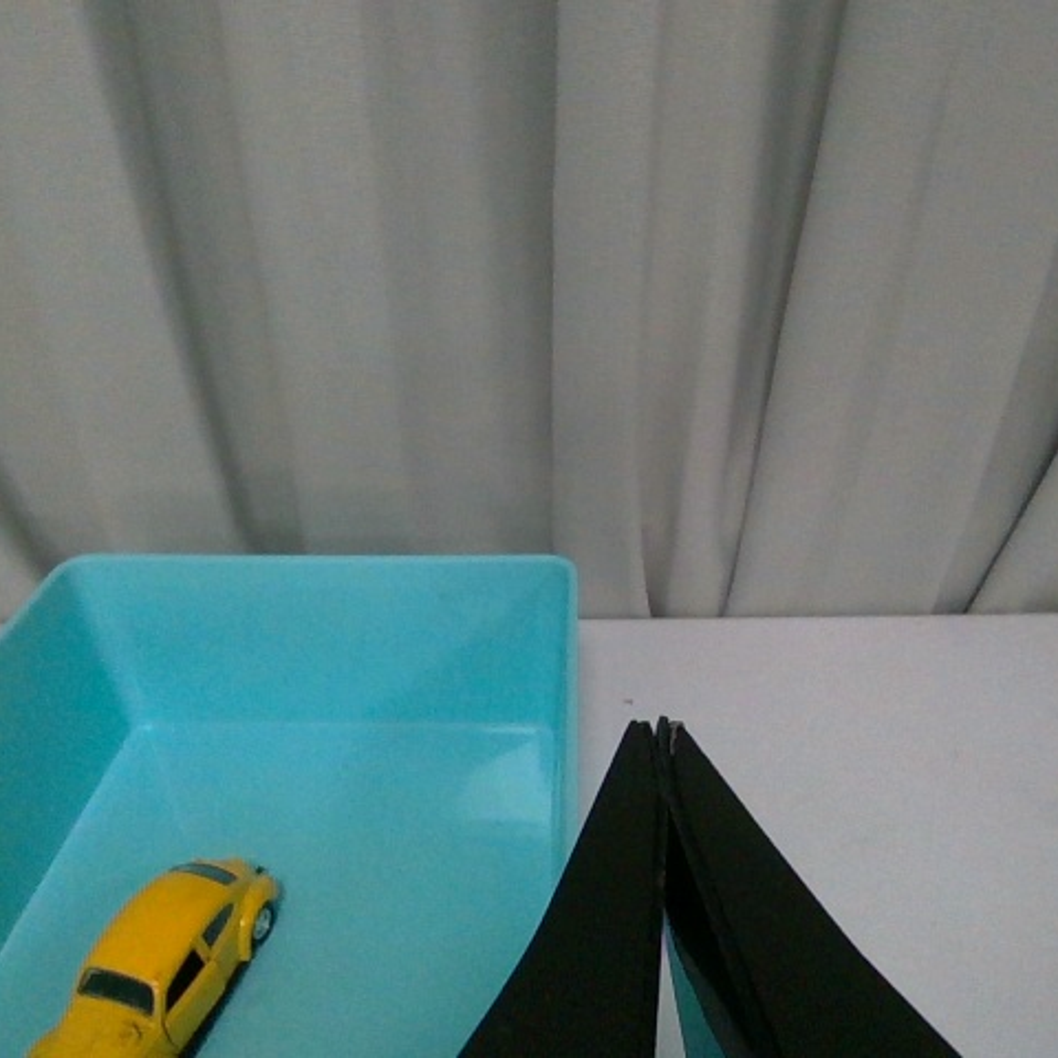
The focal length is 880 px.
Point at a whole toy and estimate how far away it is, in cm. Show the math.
Pixel: (159, 968)
Opposite edges: (103, 932), (213, 1010)
Size in the image = √((213 − 103)² + (1010 − 932)²) = 135 px
Real size ≈ 4.8 cm
Depth = focal length × real size ÷ size in the image = 880 × 4.8 ÷ 135 = 31.3 cm
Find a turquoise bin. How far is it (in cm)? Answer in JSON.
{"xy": [351, 726], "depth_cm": 45.3}
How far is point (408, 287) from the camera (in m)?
0.406
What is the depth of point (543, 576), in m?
0.406
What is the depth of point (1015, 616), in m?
0.549
